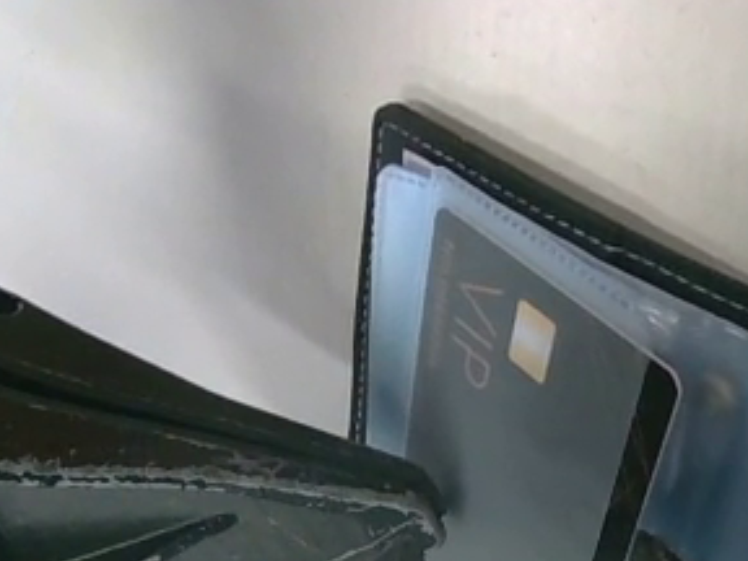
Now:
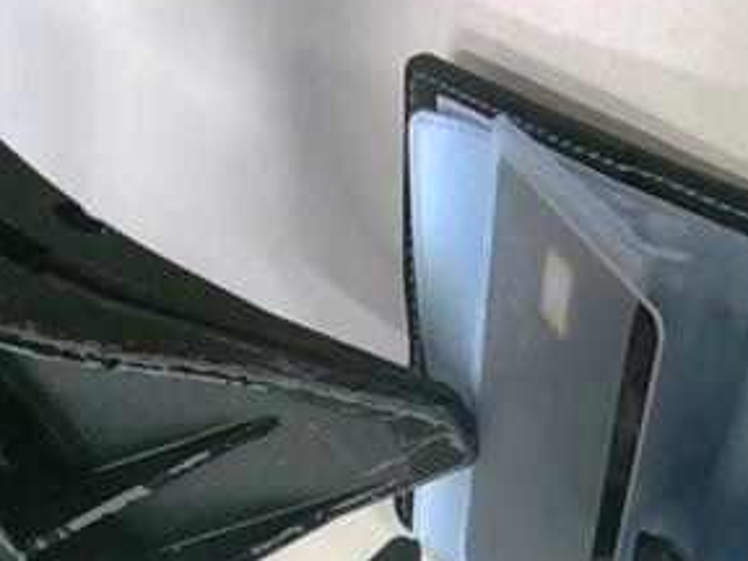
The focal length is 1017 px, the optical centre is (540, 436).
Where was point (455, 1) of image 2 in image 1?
[374, 57]
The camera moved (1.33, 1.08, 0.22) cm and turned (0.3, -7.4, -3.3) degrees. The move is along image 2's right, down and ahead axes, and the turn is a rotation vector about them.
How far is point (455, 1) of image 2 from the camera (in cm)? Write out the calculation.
In image 1: (374, 57)
Lens distortion: small
With the camera's turn undone = (374, 57) rotated by (-0.3, 7.4, 3.3) degrees = (528, 62)
Disparity in x = 528 - 455 = 73 px
Pixels from centre = 528 - 540 = -12 px
Depth = (focal length × move right - pixels from centre × move ahead) / disparity = (1017 × 1.33 - (-12) × 0.22) / 73 = (1352.61 - (-2.64)) / 73 = 1355.25 / 73 = 18.6 cm
